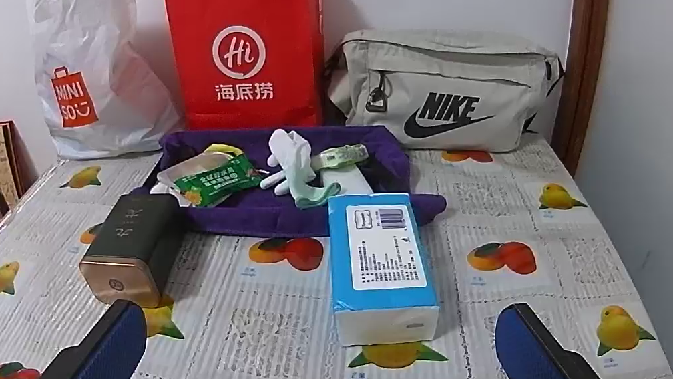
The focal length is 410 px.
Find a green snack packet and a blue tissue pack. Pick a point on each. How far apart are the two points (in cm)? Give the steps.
Green snack packet: at (203, 188), depth: about 50.1 cm
Blue tissue pack: at (385, 299), depth: about 32.9 cm
Offset across the image: about 22.0 cm
Depth offset = 50.1 - 32.9 = 17.2 cm
Straight-line distance = sqrt(offset across the image^2 + depth offset^2) = sqrt(22.0^2 + 17.2^2) = 27.9 cm
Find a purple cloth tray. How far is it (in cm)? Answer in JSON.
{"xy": [259, 212], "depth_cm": 46.7}
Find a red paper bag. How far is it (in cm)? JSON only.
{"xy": [248, 37], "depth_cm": 58.6}
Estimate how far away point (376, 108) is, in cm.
62.2
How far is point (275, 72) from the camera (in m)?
0.614
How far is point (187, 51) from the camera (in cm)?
60.8
